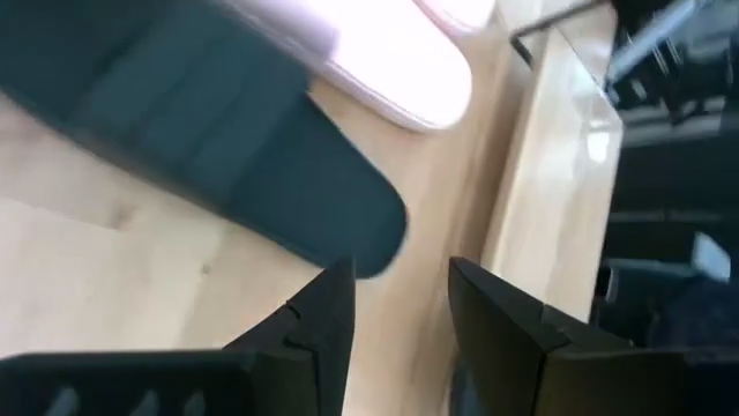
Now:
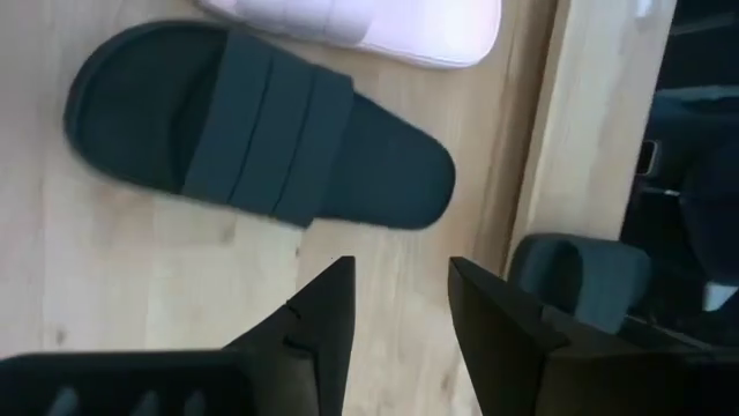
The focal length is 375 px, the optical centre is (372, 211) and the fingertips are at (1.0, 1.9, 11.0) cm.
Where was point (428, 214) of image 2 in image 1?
[374, 261]
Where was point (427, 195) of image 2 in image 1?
[375, 241]
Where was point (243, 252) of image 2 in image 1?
[136, 247]
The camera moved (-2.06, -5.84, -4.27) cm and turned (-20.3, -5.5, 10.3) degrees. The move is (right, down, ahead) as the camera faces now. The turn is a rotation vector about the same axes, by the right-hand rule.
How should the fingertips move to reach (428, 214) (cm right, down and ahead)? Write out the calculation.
Same point in image 1: (374, 261)
Lens distortion: small
Corrected for the turn = (374, 261) rotated by (20.3, 5.5, -10.3) degrees = (408, 122)
Disparity in y = 122 - 214 = -92 px
Pixels from centre = 122 - 211 = -89 px
Depth = (focal length · move down - pixels from centre · move ahead) / disparity = (375 · (-5.84) - (-89) · (-4.27)) / (-92) = (-2190 - 380.03) / (-92) = -2570.03 / (-92) = 27.9 cm
Right of the camera = (x - centre x) · depth / focal length = (428 - 372) · 27.9 / 375 = 4.2 cm
Down from the camera = (y - centre y) · depth / focal length = (214 - 211) · 27.9 / 375 = 0.2 cm
From the fingertips = (right, down, depth) - fingertips = (4.2, 0.2, 27.9) - (1.0, 1.9, 11.0) = (3.2, -1.7, 16.9) cm
Between the fingers? no
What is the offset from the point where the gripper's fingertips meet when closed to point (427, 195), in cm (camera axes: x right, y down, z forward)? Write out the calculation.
Same point in image 1: (375, 241)
Lens distortion: small
Corrected for the turn = (375, 241) rotated by (20.3, 5.5, -10.3) degrees = (405, 101)
Disparity in y = 101 - 195 = -94 px
Pixels from centre = 101 - 211 = -110 px
Depth = (focal length · move down - pixels from centre · move ahead) / disparity = (375 · (-5.84) - (-110) · (-4.27)) / (-94) = (-2190 - 469.7) / (-94) = -2659.7 / (-94) = 28.3 cm
Right of the camera = (x - centre x) · depth / focal length = (427 - 372) · 28.3 / 375 = 4.2 cm
Down from the camera = (y - centre y) · depth / focal length = (195 - 211) · 28.3 / 375 = -1.2 cm
From the fingertips = (right, down, depth) - fingertips = (4.2, -1.2, 28.3) - (1.0, 1.9, 11.0) = (3.2, -3.1, 17.3) cm
Between the fingers? no
